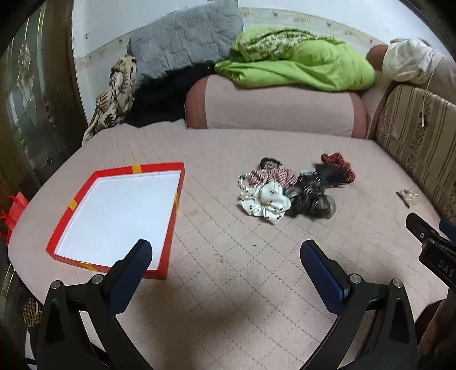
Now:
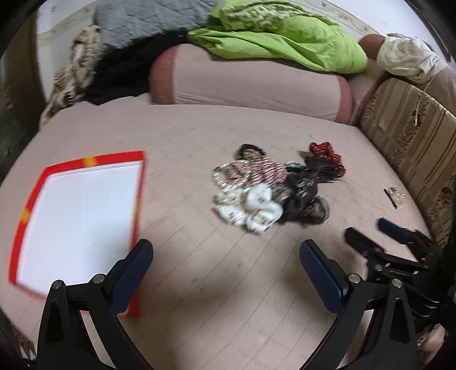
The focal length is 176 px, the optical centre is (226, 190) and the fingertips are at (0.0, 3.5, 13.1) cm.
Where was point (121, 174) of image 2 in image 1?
[163, 179]
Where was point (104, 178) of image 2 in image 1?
[148, 182]
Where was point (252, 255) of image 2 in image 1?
[266, 239]
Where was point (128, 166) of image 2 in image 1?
[169, 173]
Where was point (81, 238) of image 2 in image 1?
[125, 224]
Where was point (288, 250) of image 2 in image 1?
[297, 237]
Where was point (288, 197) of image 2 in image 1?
[297, 194]
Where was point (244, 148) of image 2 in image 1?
[264, 161]
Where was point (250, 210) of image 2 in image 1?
[264, 202]
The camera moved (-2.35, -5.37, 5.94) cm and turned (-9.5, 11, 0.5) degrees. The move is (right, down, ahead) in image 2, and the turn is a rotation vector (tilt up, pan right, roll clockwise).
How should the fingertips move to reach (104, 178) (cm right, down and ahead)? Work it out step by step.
In image 1: (148, 182)
Lens distortion: large, but it has little effect on this depth
Corrected for the turn = (148, 182) rotated by (9.5, -11, -0.5) degrees = (100, 150)
Disparity in y = 150 - 178 = -28 px
Pixels from centre = 150 - 190 = -40 px
Depth = (focal length * move down - pixels from centre * move ahead) / disparity = (176 * (-5.37) - (-40) * 5.94) / (-28) = (-945.12 - (-237.6)) / (-28) = -707.52 / (-28) = 25.3 cm
Right of the camera ≈ -21.4 cm
Down from the camera ≈ -2.1 cm
Offset = (right, down, depth) - fingertips = (-21.4, -2.1, 25.3) - (0.0, 3.5, 13.1) = (-21.4, -5.6, 12.2) cm
Would the fingertips close on that exact spot? no
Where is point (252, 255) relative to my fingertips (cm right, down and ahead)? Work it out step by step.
In image 1: (266, 239)
Lens distortion: small
Corrected for the turn = (266, 239) rotated by (9.5, -11, -0.5) degrees = (231, 208)
Disparity in y = 208 - 255 = -47 px
Pixels from centre = 208 - 190 = 18 px
Depth = (focal length * move down - pixels from centre * move ahead) / disparity = (176 * (-5.37) - 18 * 5.94) / (-47) = (-945.12 - 106.92) / (-47) = -1052.04 / (-47) = 22.4 cm
Right of the camera ≈ 3.4 cm
Down from the camera ≈ 8.7 cm
Offset = (right, down, depth) - fingertips = (3.4, 8.7, 22.4) - (0.0, 3.5, 13.1) = (3.4, 5.2, 9.3) cm
Would the fingertips close on that exact spot? no
